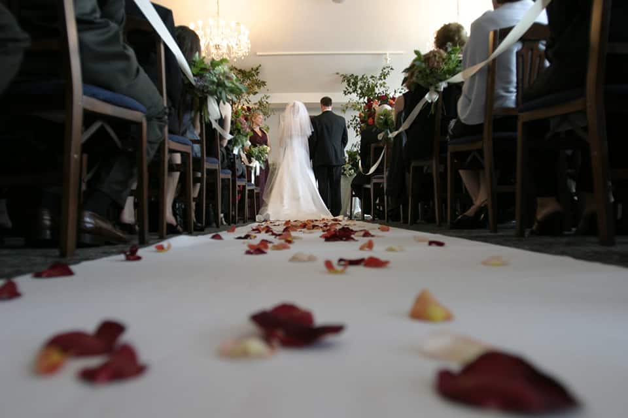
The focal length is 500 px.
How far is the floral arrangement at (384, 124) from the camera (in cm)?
512.3
